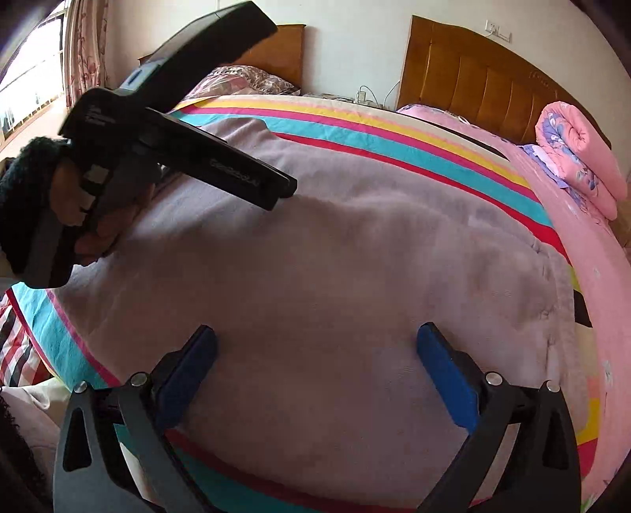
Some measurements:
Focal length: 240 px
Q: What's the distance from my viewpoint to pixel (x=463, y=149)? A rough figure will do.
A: About 33 cm from the camera.
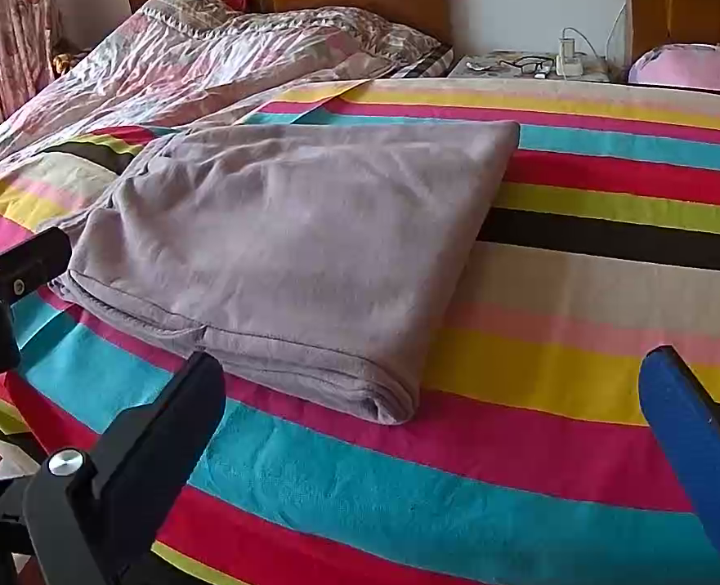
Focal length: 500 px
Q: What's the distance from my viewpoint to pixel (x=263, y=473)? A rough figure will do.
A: About 22 cm from the camera.
